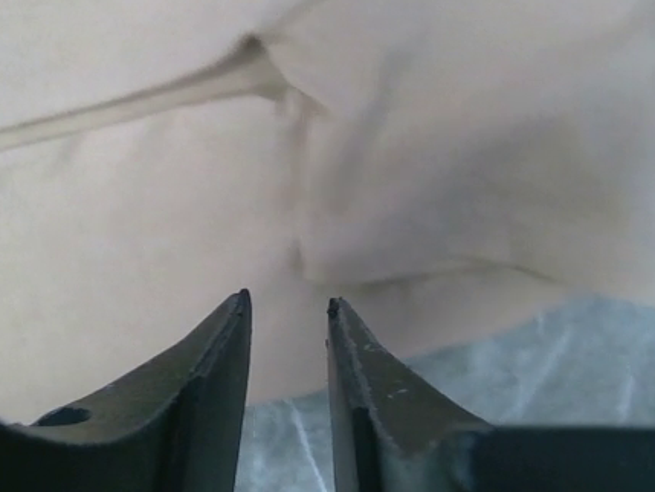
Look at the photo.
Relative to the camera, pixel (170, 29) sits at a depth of 21 cm.
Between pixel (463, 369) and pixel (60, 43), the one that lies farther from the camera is pixel (463, 369).
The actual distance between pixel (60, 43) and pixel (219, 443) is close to 16 cm.
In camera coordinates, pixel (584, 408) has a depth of 27 cm.
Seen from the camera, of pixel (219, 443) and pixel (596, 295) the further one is pixel (596, 295).
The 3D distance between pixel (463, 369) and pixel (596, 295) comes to 7 cm.
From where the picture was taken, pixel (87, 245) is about 22 cm away.
